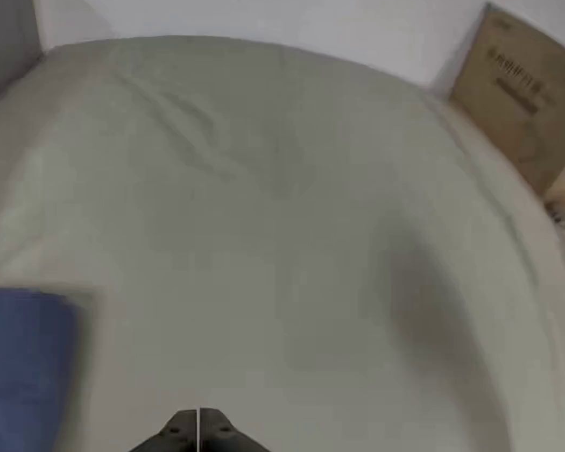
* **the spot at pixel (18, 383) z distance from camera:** 13.4 centimetres
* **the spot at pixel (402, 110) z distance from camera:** 75.6 centimetres
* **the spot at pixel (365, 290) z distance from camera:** 30.0 centimetres
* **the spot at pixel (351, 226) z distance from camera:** 35.9 centimetres
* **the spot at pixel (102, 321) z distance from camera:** 19.9 centimetres
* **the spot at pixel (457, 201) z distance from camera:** 50.5 centimetres
